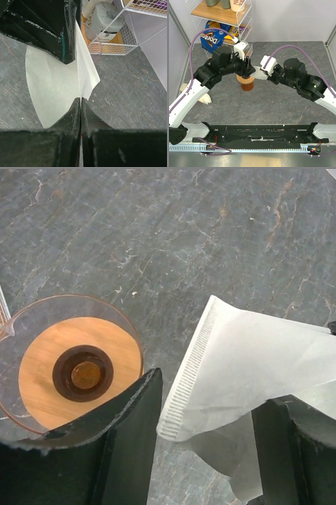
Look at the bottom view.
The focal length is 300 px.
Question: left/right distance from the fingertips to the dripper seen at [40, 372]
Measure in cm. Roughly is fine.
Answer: 16 centimeters left

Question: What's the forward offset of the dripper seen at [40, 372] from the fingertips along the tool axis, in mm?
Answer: 83 millimeters

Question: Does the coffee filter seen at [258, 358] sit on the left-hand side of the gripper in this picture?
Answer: no

